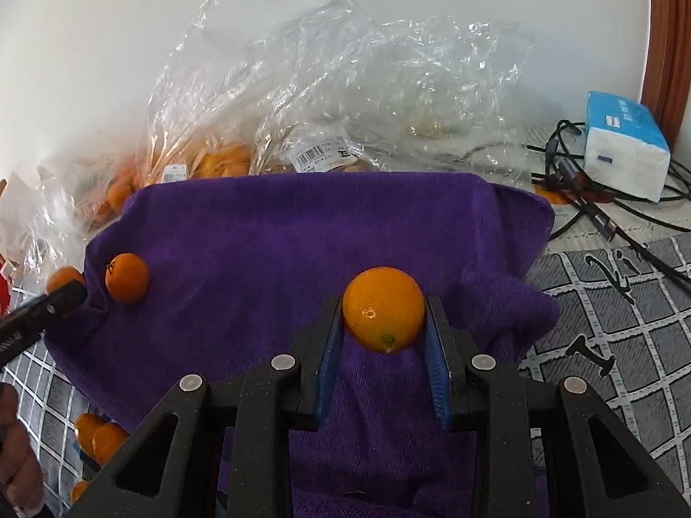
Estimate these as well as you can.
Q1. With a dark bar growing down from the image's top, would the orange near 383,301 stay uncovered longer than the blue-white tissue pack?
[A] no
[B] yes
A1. [B] yes

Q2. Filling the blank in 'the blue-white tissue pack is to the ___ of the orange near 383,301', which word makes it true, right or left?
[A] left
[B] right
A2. [B] right

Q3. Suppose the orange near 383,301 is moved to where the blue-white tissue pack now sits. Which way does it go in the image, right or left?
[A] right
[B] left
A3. [A] right

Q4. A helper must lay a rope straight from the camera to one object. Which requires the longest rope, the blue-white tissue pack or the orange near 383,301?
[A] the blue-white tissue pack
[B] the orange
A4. [A] the blue-white tissue pack

